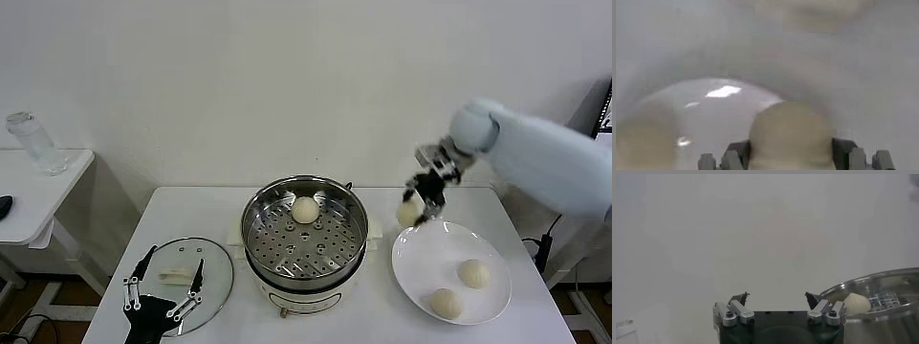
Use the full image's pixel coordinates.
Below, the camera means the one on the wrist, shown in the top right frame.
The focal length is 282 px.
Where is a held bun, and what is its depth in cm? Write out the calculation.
Pixel: (791, 136)
Endpoints: (749, 137), (831, 135)
Size in the image = √((831 − 749)² + (137 − 135)²) = 82 px
Actual size ≈ 6.8 cm
Distance from the camera = focal length × actual size / size in the image = 282 × 6.8 / 82 = 23.4 cm
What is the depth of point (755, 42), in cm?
38.0
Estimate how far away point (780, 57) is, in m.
0.383
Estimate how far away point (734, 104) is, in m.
0.354
